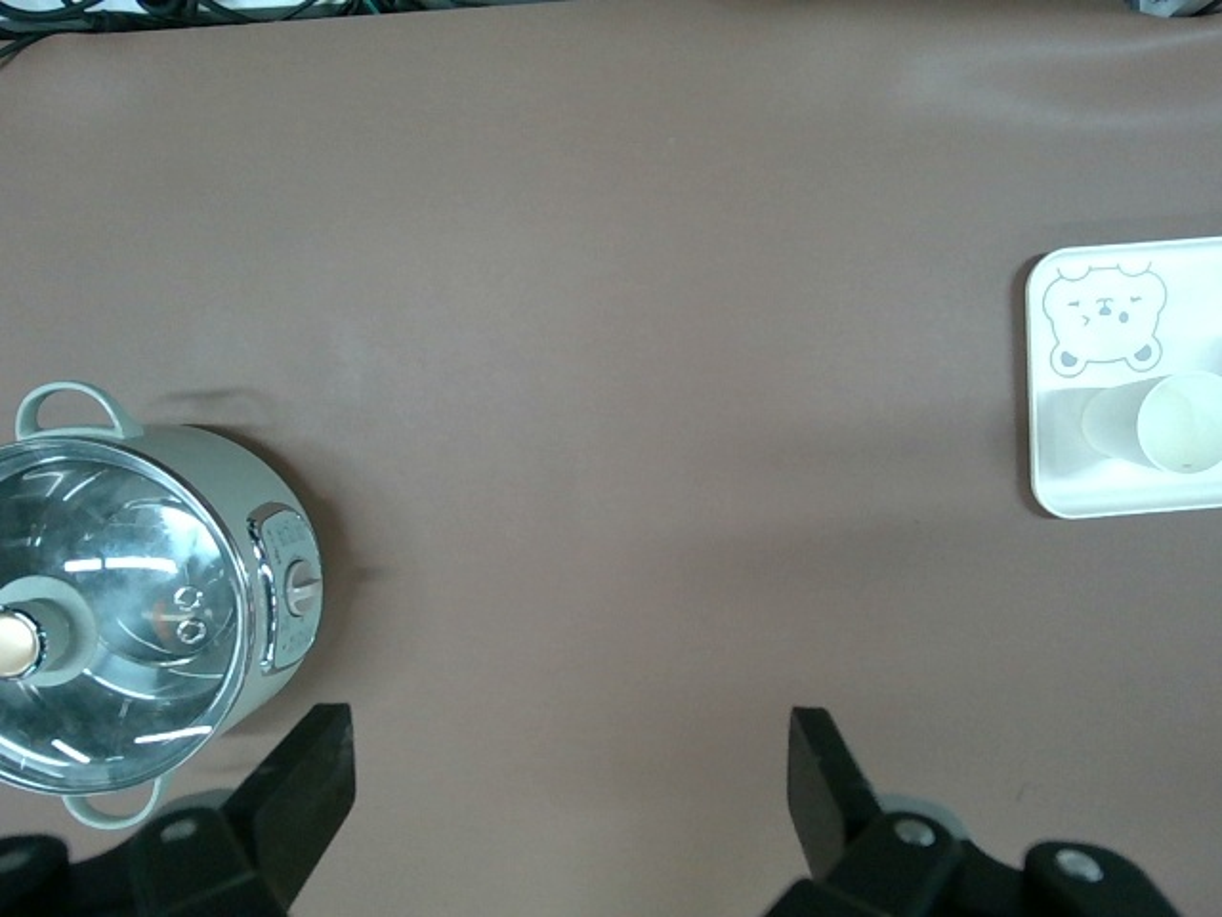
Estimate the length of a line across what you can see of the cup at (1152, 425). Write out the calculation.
True size ≈ 6.2 cm
Edge pixels: (1152, 381), (1152, 465)
Apparent size = 465 − 381 = 84 px
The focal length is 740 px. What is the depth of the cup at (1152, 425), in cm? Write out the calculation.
Distance from the camera = focal length × true size / apparent size = 740 × 6.2 / 84 = 54.6 cm
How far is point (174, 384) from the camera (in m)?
0.61
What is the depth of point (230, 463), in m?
0.54
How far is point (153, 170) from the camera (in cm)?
59.8
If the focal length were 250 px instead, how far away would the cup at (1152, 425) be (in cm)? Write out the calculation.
Distance from the camera = focal length × true size / apparent size = 250 × 6.2 / 84 = 18.5 cm
